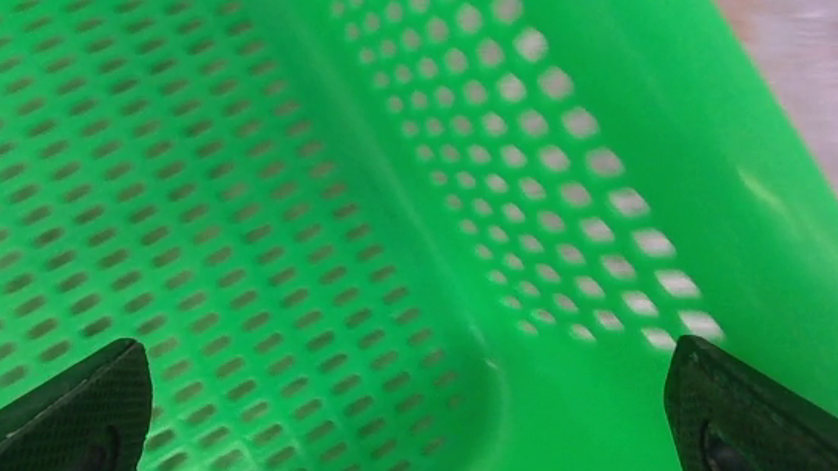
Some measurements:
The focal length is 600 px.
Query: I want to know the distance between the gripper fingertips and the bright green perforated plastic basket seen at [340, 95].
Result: 93 mm
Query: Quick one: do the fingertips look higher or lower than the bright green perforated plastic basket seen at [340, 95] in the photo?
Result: lower
